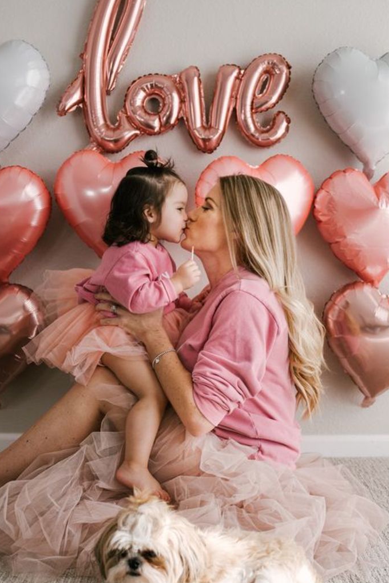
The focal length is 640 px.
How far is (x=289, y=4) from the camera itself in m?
2.20

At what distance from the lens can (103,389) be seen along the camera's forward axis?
178cm

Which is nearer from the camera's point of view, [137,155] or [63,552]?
[63,552]

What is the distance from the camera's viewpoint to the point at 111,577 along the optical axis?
113cm

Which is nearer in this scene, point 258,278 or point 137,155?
point 258,278

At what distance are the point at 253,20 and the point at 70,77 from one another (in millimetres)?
660

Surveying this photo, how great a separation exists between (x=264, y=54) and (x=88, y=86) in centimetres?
60

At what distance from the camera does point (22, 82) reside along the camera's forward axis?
6.62 feet

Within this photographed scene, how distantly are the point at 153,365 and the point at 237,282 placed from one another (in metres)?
0.31

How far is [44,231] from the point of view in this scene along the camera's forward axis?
2.25 metres

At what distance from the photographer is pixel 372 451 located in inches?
95.4

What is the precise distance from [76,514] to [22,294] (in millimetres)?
837

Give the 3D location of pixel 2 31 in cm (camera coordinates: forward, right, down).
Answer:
(217, -65, -88)

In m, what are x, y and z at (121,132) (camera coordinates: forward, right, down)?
(2.14, -0.24, -0.53)

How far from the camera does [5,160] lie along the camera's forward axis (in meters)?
2.23

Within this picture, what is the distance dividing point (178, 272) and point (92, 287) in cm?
26

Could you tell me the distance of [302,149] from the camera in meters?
2.25

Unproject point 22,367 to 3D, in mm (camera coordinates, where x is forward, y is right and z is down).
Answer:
(2188, -586, 259)

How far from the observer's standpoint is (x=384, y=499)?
2082 millimetres

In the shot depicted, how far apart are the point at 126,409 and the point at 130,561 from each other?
2.19ft

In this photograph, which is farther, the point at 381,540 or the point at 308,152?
the point at 308,152
